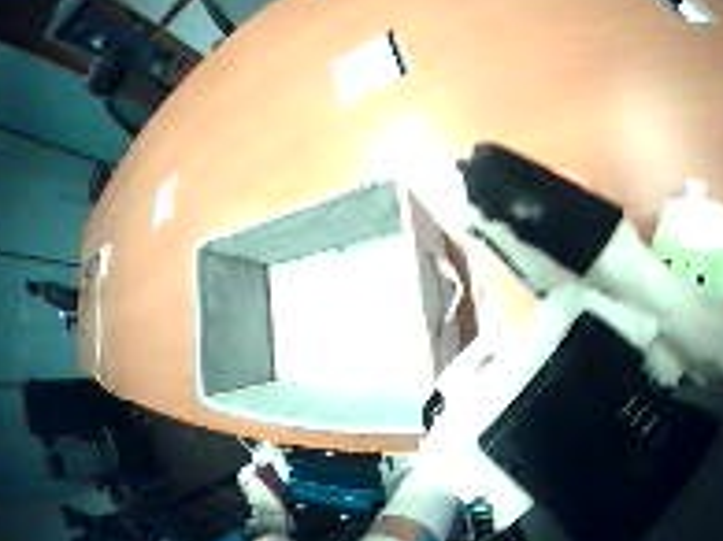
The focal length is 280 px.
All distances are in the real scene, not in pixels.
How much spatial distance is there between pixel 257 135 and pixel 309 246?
15.86 inches

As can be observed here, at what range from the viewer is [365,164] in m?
0.466

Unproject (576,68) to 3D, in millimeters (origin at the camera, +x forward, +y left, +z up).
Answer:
(305, -343, 334)

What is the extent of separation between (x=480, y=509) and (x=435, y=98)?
68.5 centimetres

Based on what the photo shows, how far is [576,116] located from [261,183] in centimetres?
61.2

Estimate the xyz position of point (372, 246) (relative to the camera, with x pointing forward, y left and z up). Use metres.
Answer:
(0.432, -0.017, 0.038)

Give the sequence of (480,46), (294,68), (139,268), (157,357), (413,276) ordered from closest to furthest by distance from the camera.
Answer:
(413,276) < (480,46) < (294,68) < (157,357) < (139,268)

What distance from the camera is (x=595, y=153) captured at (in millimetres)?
291

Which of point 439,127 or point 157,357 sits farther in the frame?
point 157,357

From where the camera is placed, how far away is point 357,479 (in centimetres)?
44.1

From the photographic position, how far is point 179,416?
0.661 meters

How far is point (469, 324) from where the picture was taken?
0.354 meters

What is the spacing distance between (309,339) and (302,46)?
0.753 metres

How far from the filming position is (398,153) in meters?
0.439

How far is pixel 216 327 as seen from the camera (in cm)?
39.9

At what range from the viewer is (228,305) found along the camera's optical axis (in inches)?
16.78

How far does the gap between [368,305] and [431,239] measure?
0.523ft

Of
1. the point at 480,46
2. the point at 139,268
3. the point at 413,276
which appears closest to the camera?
the point at 413,276

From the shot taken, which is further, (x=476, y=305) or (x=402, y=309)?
(x=402, y=309)

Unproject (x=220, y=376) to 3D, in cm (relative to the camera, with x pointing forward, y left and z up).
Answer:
(38.5, 21.6, -16.0)

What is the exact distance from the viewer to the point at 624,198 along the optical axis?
0.879 ft

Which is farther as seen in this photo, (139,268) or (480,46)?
(139,268)

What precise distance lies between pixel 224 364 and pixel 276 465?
39.61 inches
